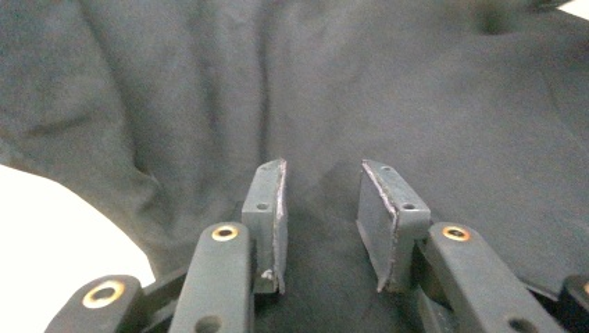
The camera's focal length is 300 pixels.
pixel (200, 88) observed depth: 15 centimetres
pixel (424, 21) distance from lens: 19 centimetres
shallower of pixel (229, 239) and pixel (486, 185): Pixel (229, 239)
pixel (188, 24) ↔ pixel (559, 224) distance: 21 centimetres
pixel (486, 185) to pixel (200, 88) dist: 15 centimetres
camera range to pixel (559, 224): 14 centimetres
pixel (188, 24) camera distance: 17 centimetres
